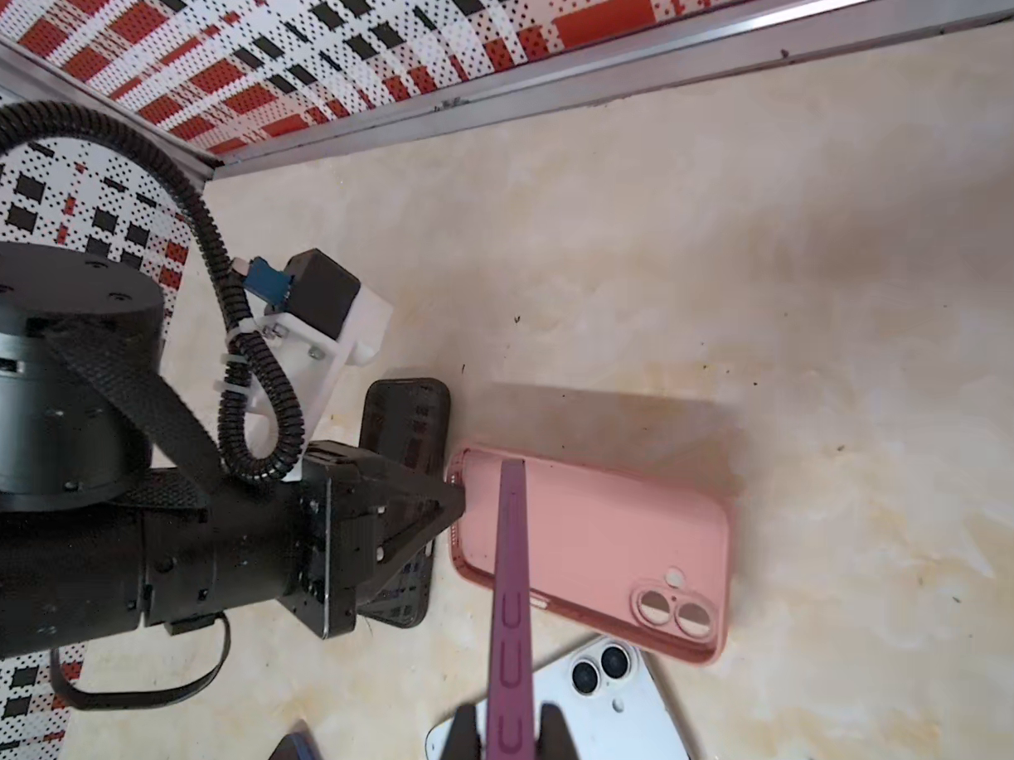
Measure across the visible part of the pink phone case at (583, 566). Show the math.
True span ≈ 7.1 cm
Edge pixels: (571, 619), (607, 471)
Apparent span = √((607 - 571)² + (619 - 471)²) = 152 px
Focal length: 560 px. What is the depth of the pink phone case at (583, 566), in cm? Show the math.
Distance from the camera = focal length · true span / apparent span = 560 · 7.1 / 152 = 26.2 cm
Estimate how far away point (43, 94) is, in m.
0.55
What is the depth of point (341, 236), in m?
0.47
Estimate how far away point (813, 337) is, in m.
0.25
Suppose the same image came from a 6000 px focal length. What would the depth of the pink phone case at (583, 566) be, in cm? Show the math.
Distance from the camera = focal length · true span / apparent span = 6000 · 7.1 / 152 = 280.3 cm
